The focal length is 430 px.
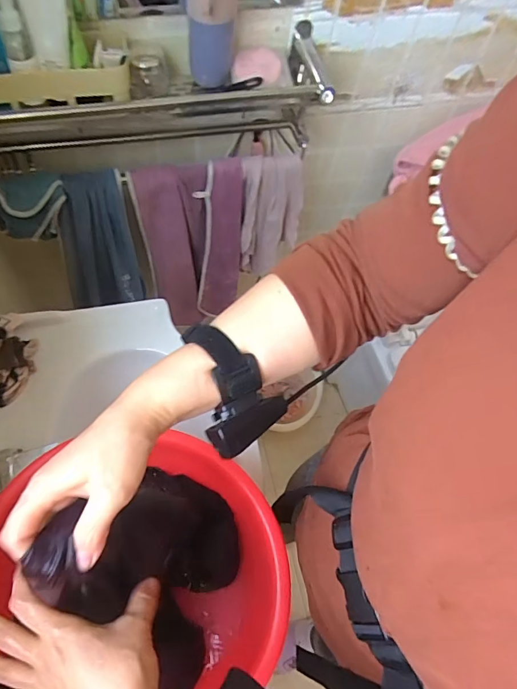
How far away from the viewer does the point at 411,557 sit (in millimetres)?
273

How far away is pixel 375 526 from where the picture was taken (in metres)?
0.32

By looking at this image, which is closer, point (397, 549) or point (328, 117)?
point (397, 549)

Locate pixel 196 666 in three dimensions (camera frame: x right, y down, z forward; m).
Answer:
(-0.070, 0.364, 0.436)

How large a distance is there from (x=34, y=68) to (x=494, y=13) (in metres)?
0.74

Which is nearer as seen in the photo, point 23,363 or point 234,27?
point 23,363

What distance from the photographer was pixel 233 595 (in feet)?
1.62

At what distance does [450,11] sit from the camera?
0.82 meters

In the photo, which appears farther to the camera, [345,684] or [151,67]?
[151,67]

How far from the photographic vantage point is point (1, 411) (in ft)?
1.99

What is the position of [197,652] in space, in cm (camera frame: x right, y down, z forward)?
(-6.9, 35.0, 44.2)

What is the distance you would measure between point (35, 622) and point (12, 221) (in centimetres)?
65.2

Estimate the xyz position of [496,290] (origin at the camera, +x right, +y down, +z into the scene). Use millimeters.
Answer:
(120, -25, 244)

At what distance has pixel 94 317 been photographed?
2.309 ft

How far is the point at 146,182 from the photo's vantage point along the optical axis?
0.77 meters

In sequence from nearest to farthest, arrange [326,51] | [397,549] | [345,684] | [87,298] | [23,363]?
[397,549] → [345,684] → [23,363] → [326,51] → [87,298]

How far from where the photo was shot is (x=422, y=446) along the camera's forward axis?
0.918 feet

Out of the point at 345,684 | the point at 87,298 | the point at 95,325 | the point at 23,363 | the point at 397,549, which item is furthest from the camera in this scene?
the point at 87,298

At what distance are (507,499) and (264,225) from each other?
76.2 centimetres

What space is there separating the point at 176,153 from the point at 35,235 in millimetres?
301

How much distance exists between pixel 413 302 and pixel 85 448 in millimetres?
260

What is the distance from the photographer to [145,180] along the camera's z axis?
768 mm

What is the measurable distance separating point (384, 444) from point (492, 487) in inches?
3.50
